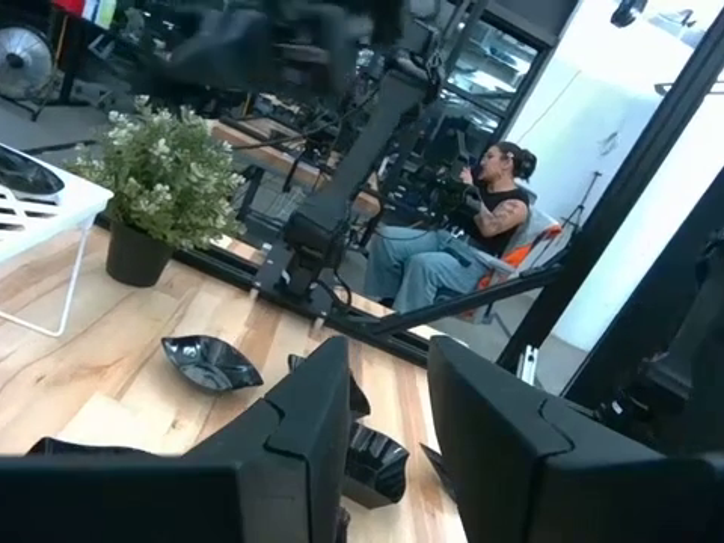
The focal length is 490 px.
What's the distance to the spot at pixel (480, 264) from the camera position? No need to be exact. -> About 8 feet.
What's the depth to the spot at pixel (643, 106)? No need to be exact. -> About 12 feet.
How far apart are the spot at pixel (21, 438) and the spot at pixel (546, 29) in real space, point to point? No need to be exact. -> About 15 feet.
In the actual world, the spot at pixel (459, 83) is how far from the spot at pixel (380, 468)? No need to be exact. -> About 14 feet.
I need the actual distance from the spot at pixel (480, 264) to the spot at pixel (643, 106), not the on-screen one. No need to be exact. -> About 8 feet.
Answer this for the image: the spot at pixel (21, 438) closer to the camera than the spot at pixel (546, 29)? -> Yes.
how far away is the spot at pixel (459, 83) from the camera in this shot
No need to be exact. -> About 14 feet.
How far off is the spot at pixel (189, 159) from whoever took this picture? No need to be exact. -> About 2 feet.
